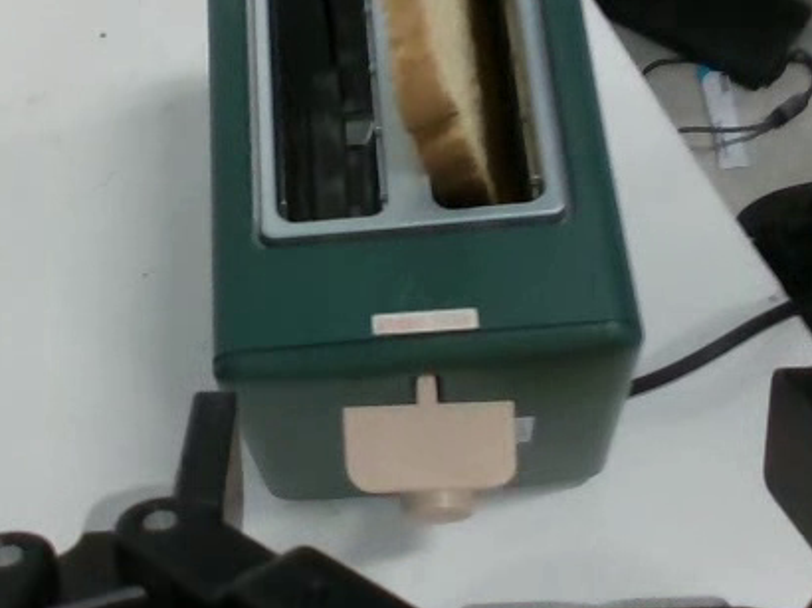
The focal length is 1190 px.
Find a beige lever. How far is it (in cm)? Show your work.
Location: (430, 448)
Edge pixels: (345, 448), (515, 448)
Size in the image = 515 − 345 = 170 px
Actual size ≈ 4.9 cm
Distance = focal length × actual size ÷ size in the image = 1190 × 4.9 ÷ 170 = 34.3 cm
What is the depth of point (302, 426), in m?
0.391
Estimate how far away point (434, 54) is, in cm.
33.7
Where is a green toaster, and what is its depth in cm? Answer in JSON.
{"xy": [426, 272], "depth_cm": 35.2}
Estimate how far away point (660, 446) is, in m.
0.482
